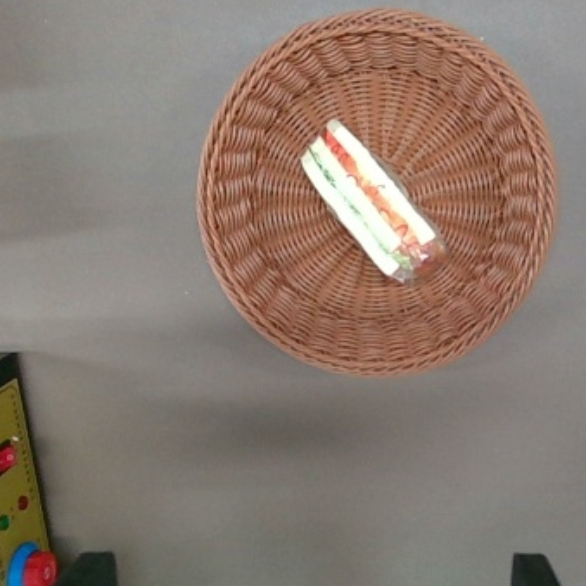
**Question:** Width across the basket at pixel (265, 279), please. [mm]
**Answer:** roughly 291 millimeters

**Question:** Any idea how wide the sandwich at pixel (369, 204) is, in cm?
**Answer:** Around 5.1 centimeters, I'd say.

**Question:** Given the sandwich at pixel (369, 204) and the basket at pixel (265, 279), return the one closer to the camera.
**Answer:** The sandwich, I think.

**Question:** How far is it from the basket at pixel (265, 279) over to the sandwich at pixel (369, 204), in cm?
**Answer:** The distance is about 13.6 centimeters.

